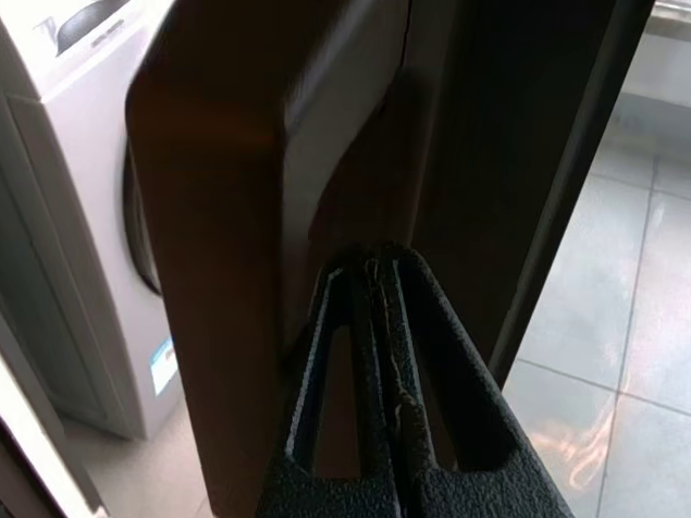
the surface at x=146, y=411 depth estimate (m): 1.12
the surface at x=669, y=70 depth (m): 1.94
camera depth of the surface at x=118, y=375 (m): 1.03
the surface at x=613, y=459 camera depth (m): 1.30
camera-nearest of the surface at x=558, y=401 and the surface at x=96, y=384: surface at x=96, y=384
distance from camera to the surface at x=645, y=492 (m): 1.27
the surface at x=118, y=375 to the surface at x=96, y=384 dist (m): 0.07
